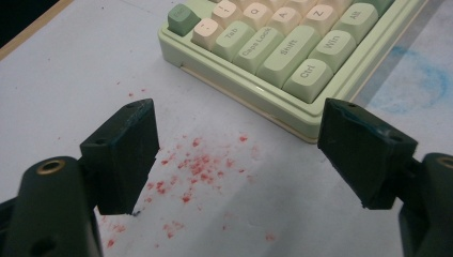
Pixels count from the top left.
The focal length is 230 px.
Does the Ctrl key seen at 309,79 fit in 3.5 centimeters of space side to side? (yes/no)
yes

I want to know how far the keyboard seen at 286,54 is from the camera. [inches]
Somewhere near 5.1 inches.

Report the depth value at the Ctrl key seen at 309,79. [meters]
Depth: 0.119 meters.

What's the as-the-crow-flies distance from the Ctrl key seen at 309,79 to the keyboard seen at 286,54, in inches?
0.9 inches

